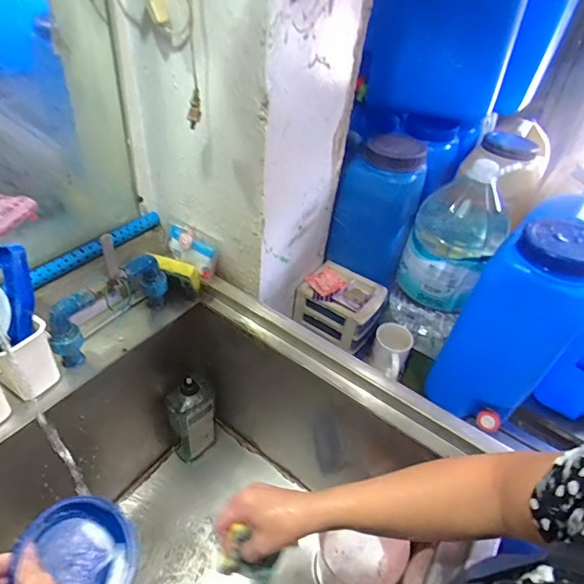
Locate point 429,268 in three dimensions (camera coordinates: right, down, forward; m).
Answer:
(0.307, -0.052, 0.921)

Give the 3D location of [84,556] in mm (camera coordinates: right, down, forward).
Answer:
(-226, 289, 450)

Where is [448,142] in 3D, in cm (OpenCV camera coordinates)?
(37.4, -35.9, 99.0)

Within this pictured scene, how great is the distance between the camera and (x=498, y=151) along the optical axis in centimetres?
94.8

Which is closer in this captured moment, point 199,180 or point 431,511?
point 431,511

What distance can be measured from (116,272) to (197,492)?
58.9 cm

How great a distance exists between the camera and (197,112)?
556mm

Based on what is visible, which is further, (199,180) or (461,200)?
(461,200)

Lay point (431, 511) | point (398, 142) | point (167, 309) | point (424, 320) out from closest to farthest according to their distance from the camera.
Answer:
point (431, 511)
point (167, 309)
point (398, 142)
point (424, 320)

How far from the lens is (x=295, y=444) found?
975 mm

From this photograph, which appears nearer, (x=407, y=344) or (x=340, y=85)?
(x=340, y=85)

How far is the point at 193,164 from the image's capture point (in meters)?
0.680

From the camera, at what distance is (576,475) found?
0.980 feet

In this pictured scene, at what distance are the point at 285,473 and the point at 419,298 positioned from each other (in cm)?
51.5

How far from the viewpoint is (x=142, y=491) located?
881 millimetres

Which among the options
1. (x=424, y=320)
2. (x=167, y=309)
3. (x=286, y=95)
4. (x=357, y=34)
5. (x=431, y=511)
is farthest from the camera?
(x=424, y=320)

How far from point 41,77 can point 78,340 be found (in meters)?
1.128

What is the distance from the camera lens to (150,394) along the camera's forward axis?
0.861 meters

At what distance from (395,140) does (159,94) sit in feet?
1.556

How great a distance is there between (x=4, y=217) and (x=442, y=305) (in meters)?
0.898

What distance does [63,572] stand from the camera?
431 mm

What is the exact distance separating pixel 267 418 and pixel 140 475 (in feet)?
0.992

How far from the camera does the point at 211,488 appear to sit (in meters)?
0.952
